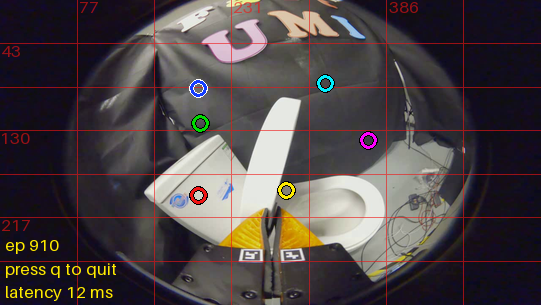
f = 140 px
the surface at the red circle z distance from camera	25.7 cm
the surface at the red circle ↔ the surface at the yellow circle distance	22.5 cm
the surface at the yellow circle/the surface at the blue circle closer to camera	the surface at the yellow circle
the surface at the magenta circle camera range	60.0 cm
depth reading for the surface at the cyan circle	48.2 cm
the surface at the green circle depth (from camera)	52.6 cm
